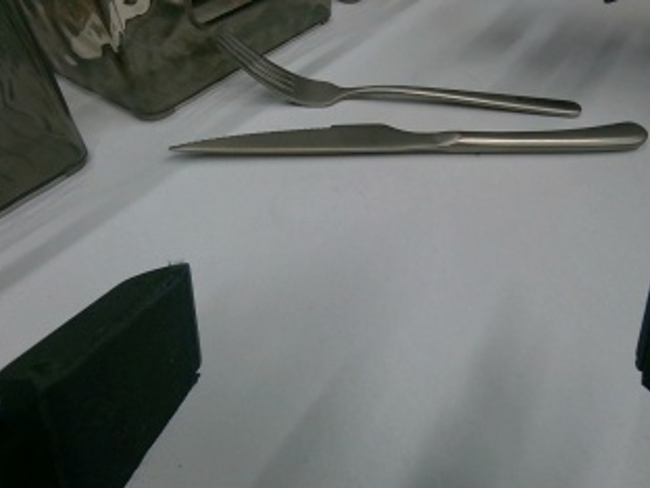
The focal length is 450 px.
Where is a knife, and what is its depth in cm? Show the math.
Pixel: (342, 140)
Edges: (190, 142), (646, 136)
Size in the image = sqrt((646 - 190)^2 + (142 - 136)^2) = 456 px
Physical size: about 22.6 cm
Depth = focal length * physical size / size in the image = 450 * 22.6 / 456 = 22.3 cm
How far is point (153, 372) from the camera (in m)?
0.075
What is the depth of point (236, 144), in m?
0.201
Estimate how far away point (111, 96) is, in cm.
21.0
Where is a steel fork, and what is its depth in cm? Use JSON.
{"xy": [307, 92], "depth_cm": 23.4}
